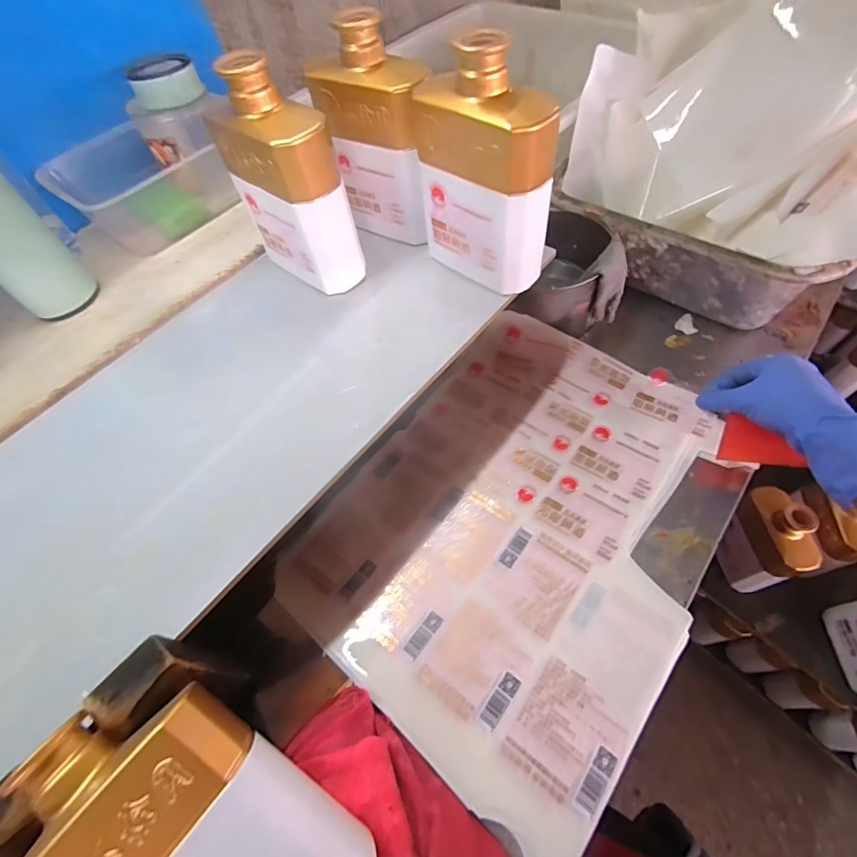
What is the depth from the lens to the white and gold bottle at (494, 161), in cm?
34.1
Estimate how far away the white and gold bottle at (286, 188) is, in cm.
36.6
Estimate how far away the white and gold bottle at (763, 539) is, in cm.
61.4
